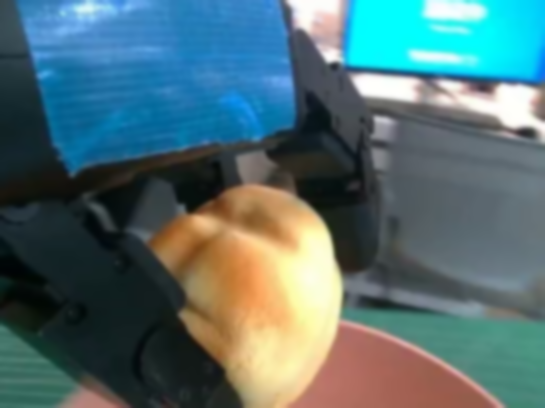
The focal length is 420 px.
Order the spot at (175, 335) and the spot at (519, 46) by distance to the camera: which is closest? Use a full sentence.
Between the spot at (519, 46) and the spot at (175, 335), the nearer to the camera turns out to be the spot at (175, 335).

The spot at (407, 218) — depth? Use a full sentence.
The spot at (407, 218) is at a depth of 35.4 in.

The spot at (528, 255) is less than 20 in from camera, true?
No

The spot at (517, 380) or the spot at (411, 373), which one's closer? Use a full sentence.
Of the spot at (517, 380) and the spot at (411, 373), the one nearer the lens is the spot at (411, 373).

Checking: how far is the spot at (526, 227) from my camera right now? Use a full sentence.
From where the picture was taken, the spot at (526, 227) is about 33.6 in away.

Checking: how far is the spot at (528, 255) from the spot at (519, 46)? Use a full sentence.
From the spot at (528, 255) to the spot at (519, 46) it is 20.7 in.

